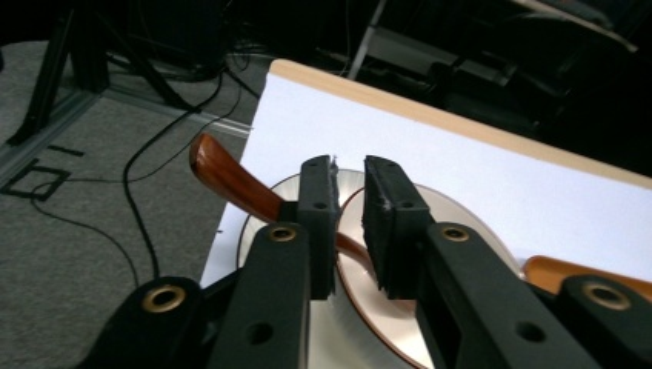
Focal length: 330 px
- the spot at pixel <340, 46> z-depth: 177.8 centimetres.
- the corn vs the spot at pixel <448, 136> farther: Not in the image.
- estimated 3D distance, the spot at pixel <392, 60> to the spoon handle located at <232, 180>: 171.0 centimetres.
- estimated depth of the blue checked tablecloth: Not visible.
